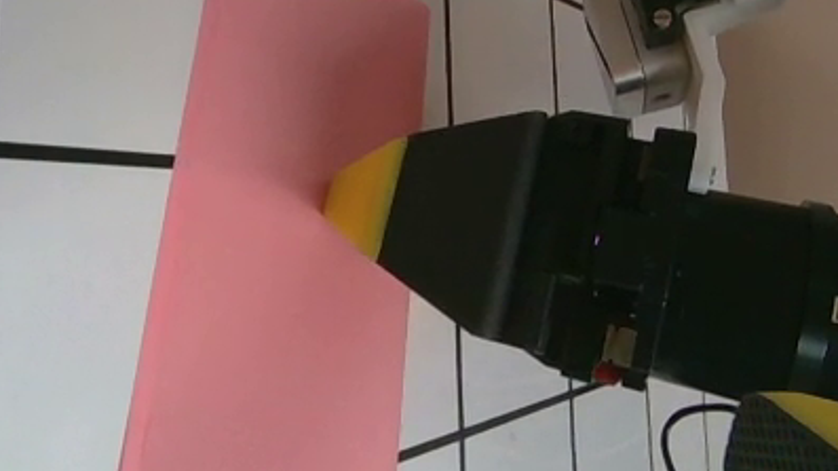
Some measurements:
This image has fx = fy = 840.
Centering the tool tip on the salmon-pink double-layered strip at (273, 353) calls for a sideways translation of 19 mm left.
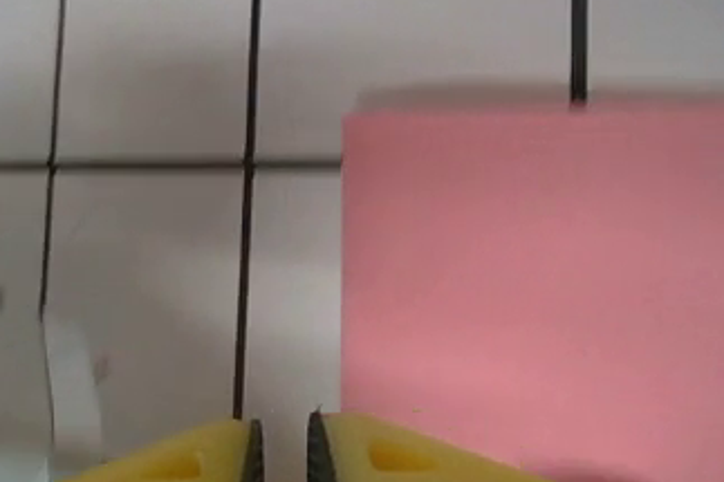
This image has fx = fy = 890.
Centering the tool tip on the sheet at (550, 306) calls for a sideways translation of 61 mm right.
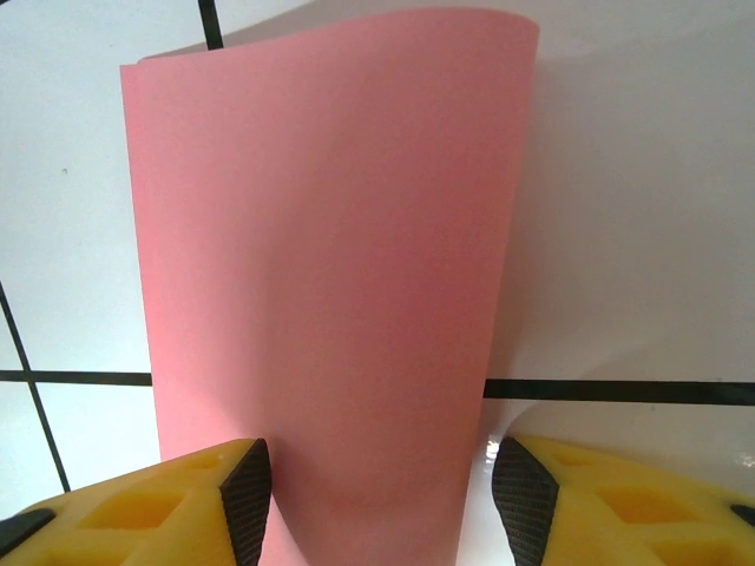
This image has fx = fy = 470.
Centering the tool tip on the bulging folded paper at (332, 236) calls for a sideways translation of 10 mm left.
